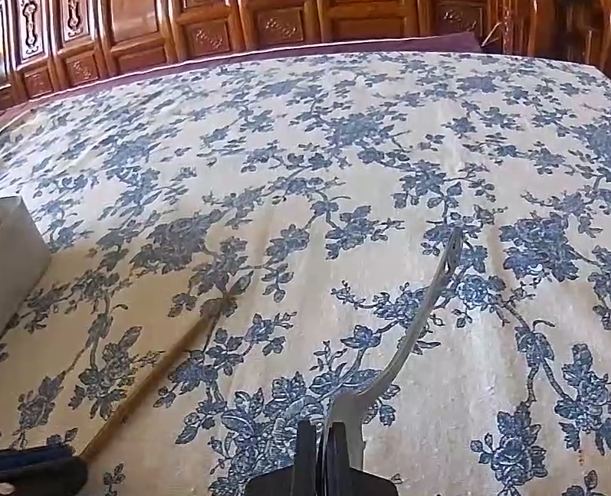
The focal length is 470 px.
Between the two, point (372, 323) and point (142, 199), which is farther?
point (142, 199)

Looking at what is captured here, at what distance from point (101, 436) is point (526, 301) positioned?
219mm

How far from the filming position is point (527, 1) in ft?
2.269

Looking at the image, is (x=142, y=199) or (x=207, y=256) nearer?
(x=207, y=256)

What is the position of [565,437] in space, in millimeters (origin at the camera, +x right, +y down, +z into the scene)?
(106, 73, 159)

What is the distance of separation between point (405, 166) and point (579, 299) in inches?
6.73

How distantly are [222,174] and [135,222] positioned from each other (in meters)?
0.081

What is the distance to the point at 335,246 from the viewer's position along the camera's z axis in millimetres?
278

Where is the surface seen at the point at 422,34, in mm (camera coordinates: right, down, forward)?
(305, -586, 1155)

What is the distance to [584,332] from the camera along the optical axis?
199 mm

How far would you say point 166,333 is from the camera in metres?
0.240

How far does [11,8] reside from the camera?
1.370 meters

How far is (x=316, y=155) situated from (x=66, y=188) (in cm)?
24.6

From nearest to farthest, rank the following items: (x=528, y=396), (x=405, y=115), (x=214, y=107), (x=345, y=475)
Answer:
1. (x=345, y=475)
2. (x=528, y=396)
3. (x=405, y=115)
4. (x=214, y=107)

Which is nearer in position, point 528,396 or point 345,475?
point 345,475

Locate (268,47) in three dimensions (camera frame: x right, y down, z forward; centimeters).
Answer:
(-10.7, -58.2, 127.2)

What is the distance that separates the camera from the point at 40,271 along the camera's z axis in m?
0.305

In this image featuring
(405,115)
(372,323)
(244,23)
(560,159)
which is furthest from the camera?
(244,23)

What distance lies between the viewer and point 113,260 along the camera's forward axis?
0.304 m

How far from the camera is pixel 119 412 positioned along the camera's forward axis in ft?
0.663

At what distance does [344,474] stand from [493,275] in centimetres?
17.7

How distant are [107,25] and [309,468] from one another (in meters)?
1.608

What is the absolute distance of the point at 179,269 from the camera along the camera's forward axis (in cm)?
28.3
